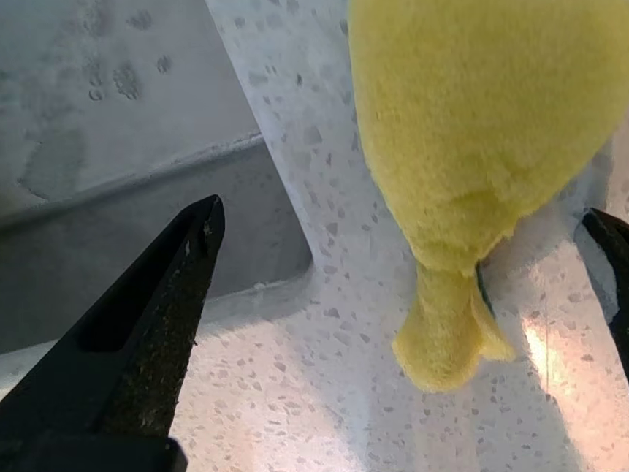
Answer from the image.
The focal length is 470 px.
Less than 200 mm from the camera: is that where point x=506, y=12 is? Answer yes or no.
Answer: Yes.
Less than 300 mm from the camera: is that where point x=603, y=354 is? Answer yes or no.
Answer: Yes.
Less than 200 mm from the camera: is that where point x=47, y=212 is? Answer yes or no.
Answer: No.
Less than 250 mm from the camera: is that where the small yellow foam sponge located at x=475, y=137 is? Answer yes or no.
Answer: Yes.
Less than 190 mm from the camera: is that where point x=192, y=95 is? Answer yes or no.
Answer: No.
